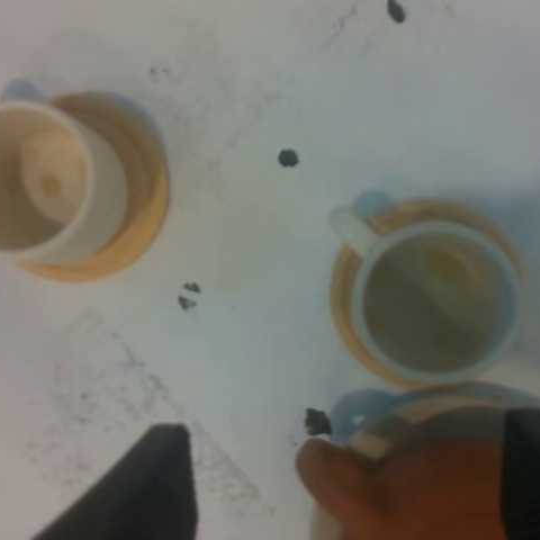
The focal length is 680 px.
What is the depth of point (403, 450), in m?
0.25
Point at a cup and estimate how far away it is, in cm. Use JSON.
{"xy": [41, 185], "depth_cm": 26.8}
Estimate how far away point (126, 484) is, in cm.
9.4
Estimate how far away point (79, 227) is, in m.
0.23
